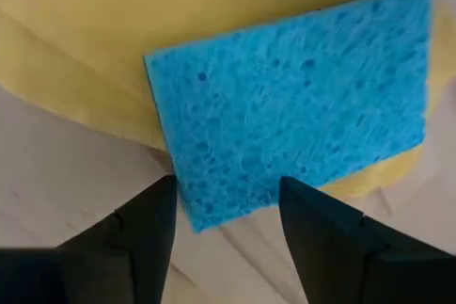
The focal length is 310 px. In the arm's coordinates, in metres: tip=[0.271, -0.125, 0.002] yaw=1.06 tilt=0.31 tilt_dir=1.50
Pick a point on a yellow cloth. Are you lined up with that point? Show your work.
Yellow cloth: at (88, 40)
Spot straight below the gripper: (230, 188)
Gap right in the image ~ -0.044 m
Gap up in the image ~ 0.050 m
Image right, in the arm's axes = (cos(yaw), sin(yaw)) = (cos(1.06), sin(1.06)) = (0.489, 0.872)
Image up, in the arm's axes = (-sin(yaw), cos(yaw)) = (-0.872, 0.489)
Move = gap right * image right + gap up * image up = -0.044 * (0.489, 0.872) + 0.050 * (-0.872, 0.489) = (-0.065, -0.014) m
Target = tip + move = (0.271, -0.125) + (-0.065, -0.014) = (0.206, -0.139) m
Distance to move = sqrt((-0.065)**2 + (-0.014)**2) = 0.066 m
Lined up (within 0.02 m)? 0.066 >= 0.02, so no
